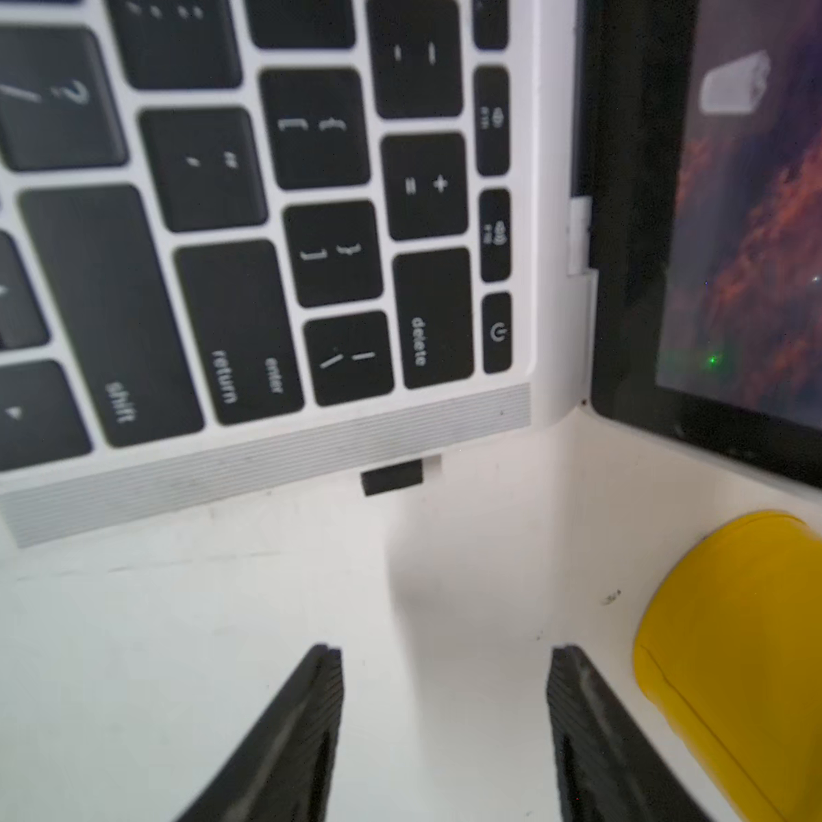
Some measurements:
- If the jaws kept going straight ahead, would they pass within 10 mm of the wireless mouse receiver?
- no
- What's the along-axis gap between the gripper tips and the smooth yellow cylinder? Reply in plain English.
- 27 mm or so.
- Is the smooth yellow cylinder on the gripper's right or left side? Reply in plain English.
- Right, as far as I can tell.
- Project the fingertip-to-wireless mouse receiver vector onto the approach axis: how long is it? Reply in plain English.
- Approximately 29 mm.
